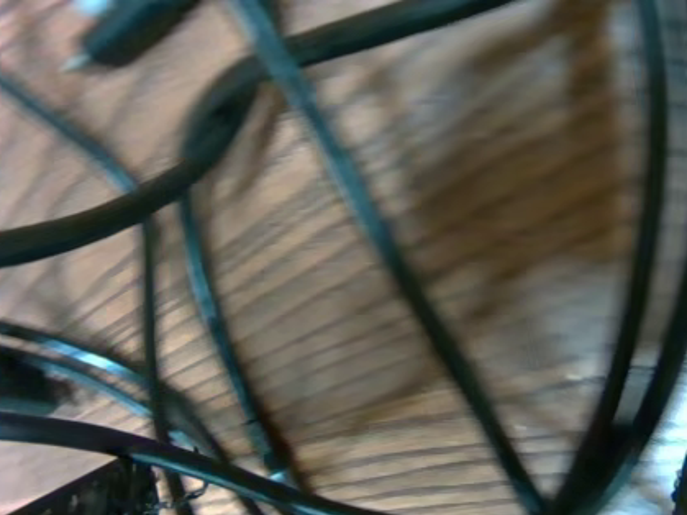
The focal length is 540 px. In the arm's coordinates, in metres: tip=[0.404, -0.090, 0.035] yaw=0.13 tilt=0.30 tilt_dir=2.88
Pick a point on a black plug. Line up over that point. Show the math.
Black plug: pixel (4, 384)
Where the gripper would land: (464, 381)
Gap right in the image: about -0.145 m
Gap up in the image: about -0.020 m
Image right, in the arm's axes = (cos(yaw), sin(yaw)) = (cos(0.13), sin(0.13)) = (0.992, 0.130)
Image up, in the arm's axes = (-sin(yaw), cos(yaw)) = (-0.130, 0.992)
Move = gap right * image right + gap up * image up = -0.145 * (0.992, 0.130) + (-0.020) * (-0.130, 0.992) = (-0.141, -0.039) m
New position = tip + move = (0.404, -0.090) + (-0.141, -0.039) = (0.263, -0.129) m
Distance to move = sqrt((-0.141)^2 + (-0.039)^2) = 0.146 m
Lined up to begin with (within 0.02 m)? 0.146 >= 0.02, so no
